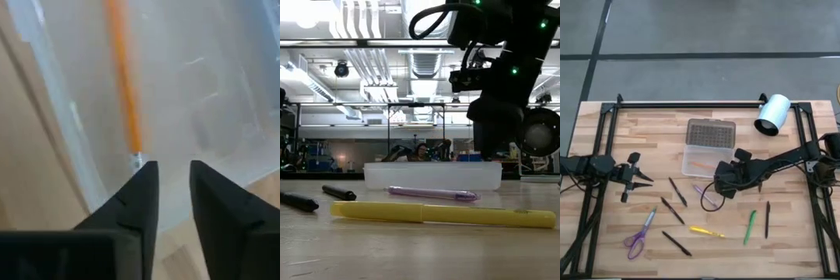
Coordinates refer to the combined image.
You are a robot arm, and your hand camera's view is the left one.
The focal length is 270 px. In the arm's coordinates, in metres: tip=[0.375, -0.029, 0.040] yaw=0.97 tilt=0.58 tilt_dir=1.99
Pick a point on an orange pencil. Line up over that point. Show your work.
Orange pencil: pixel (121, 71)
Where the gripper would land: (144, 171)
Offset right in the image: about -0.015 m
Offset up in the image: about 0.056 m
Image right, in the arm's axes = (cos(yaw), sin(yaw)) = (cos(0.97), sin(0.97)) = (0.565, 0.825)
Image up, in the arm's axes = (-sin(yaw), cos(yaw)) = (-0.825, 0.565)
Move = offset right * image right + offset up * image up = -0.015 * (0.565, 0.825) + 0.056 * (-0.825, 0.565) = (-0.055, 0.019) m
Target = tip + move = (0.375, -0.029) + (-0.055, 0.019) = (0.320, -0.010) m
Distance to move = sqrt((-0.055)^2 + 0.019^2) = 0.058 m
Lined up before the move (within 0.02 m)? 0.058 >= 0.02, so no
